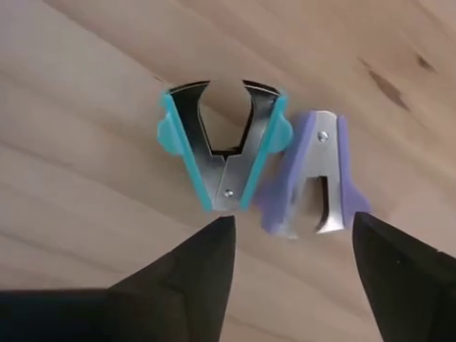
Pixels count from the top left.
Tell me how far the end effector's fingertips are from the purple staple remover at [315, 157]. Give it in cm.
3.5 centimetres.
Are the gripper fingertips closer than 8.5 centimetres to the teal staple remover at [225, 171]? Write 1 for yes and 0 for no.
1
